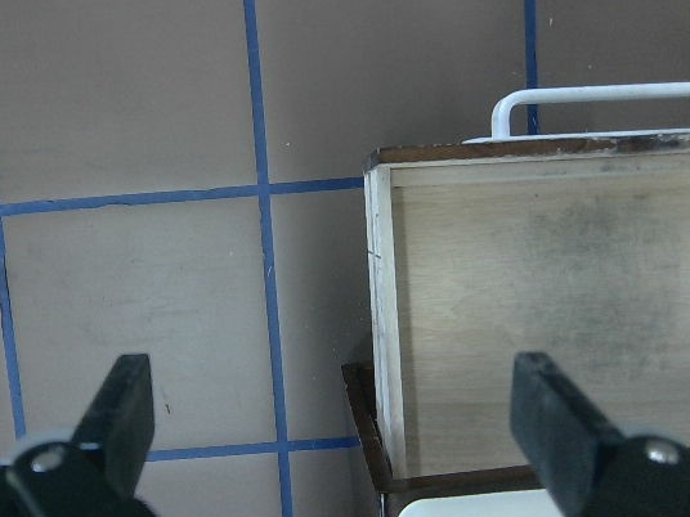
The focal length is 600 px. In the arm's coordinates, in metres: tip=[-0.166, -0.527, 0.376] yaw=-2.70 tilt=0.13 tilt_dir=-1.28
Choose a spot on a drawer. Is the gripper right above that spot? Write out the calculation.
Drawer: pixel (534, 319)
Where the gripper would land: (303, 223)
Offset right in the image: about 0.156 m
Offset up in the image: about -0.057 m
Image right, in the arm's axes = (cos(yaw), sin(yaw)) = (cos(-2.70), sin(-2.70)) = (-0.904, -0.427)
Image up, in the arm's axes = (-sin(yaw), cos(yaw)) = (0.427, -0.904)
Move = offset right * image right + offset up * image up = 0.156 * (-0.904, -0.427) + (-0.057) * (0.427, -0.904) = (-0.165, -0.015) m
Goal = tip + move = (-0.166, -0.527) + (-0.165, -0.015) = (-0.331, -0.542) m
Length of the move = sqrt((-0.165)^2 + (-0.015)^2) = 0.166 m
Lined up (within 0.02 m)? 0.166 >= 0.02, so no
